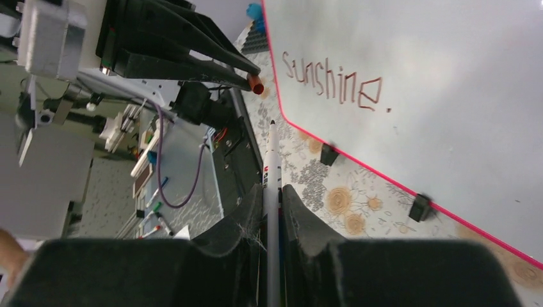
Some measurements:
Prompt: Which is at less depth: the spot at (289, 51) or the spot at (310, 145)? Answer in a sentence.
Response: Comparing how far the spot at (289, 51) and the spot at (310, 145) are from the camera, the nearer is the spot at (289, 51).

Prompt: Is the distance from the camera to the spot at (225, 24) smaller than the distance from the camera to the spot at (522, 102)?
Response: nope

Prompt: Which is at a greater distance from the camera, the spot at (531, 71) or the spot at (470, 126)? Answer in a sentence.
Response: Between the spot at (470, 126) and the spot at (531, 71), the one that lies farther from the camera is the spot at (470, 126).

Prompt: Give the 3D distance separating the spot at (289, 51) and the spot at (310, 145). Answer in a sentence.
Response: From the spot at (289, 51) to the spot at (310, 145) it is 157 millimetres.

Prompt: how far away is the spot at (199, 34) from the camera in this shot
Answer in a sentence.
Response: The spot at (199, 34) sits 227 millimetres from the camera.

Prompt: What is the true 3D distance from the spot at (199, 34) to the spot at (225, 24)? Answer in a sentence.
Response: The spot at (225, 24) lies at a distance from the spot at (199, 34) of about 666 millimetres.

